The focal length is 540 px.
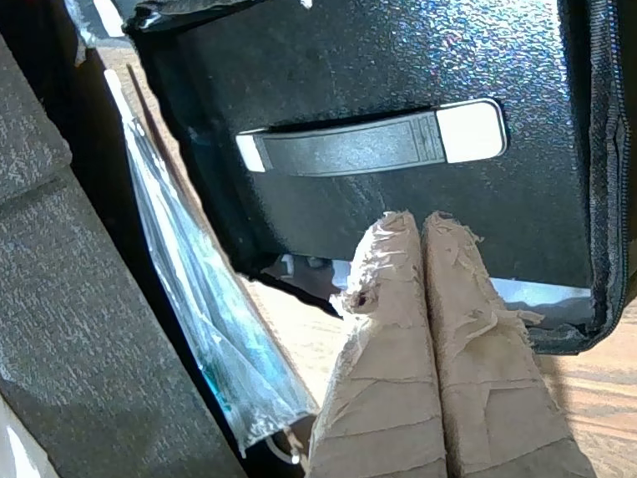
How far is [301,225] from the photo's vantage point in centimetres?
37.4

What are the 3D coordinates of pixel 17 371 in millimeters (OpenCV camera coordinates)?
(-383, 170, 720)

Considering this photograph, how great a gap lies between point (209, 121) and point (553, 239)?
0.816 feet

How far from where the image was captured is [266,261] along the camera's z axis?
0.416 m

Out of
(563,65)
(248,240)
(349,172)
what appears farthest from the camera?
(248,240)

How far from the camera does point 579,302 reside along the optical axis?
9.76 inches

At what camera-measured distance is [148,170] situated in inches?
30.70

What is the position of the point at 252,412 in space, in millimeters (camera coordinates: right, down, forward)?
(-102, 272, 847)

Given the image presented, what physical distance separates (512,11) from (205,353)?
71.4 cm

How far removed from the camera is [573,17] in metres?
0.203

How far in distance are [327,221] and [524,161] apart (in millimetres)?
145

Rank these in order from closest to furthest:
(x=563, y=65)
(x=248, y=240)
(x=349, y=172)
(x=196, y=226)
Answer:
1. (x=563, y=65)
2. (x=349, y=172)
3. (x=248, y=240)
4. (x=196, y=226)

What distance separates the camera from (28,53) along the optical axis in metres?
0.771

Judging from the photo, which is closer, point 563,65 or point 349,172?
point 563,65

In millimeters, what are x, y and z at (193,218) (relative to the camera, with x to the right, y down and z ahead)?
(-172, -28, 771)

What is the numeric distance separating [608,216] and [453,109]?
0.085m

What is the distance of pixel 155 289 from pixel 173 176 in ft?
0.626

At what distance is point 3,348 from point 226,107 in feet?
1.732

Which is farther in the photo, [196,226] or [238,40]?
[196,226]

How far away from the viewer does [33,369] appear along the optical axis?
0.731 m

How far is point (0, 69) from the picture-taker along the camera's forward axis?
0.710 meters

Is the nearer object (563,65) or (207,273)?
(563,65)

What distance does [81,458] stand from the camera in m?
0.760
